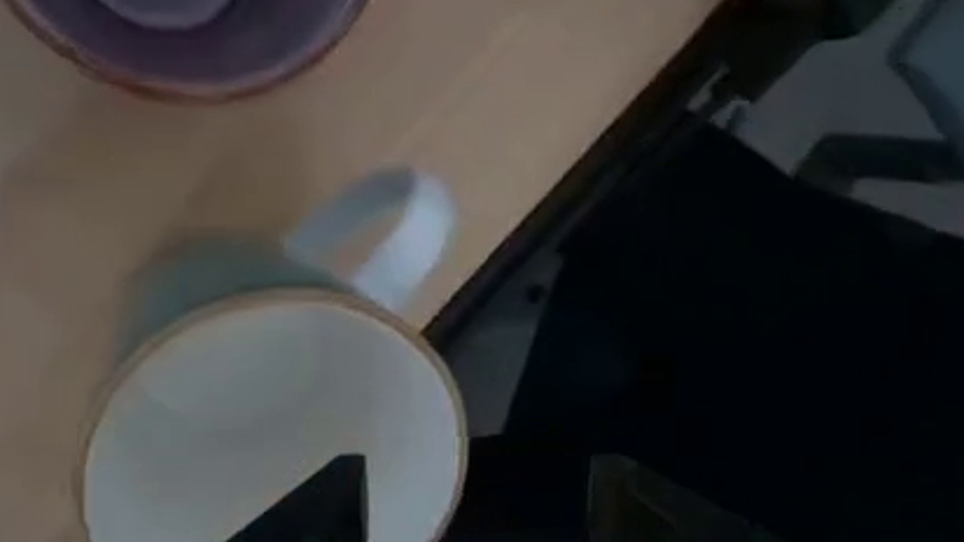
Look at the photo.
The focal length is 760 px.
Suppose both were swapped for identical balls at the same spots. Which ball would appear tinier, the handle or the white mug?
The handle
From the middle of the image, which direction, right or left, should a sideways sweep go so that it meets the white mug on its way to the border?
Left
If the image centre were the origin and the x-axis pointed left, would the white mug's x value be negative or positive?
Positive
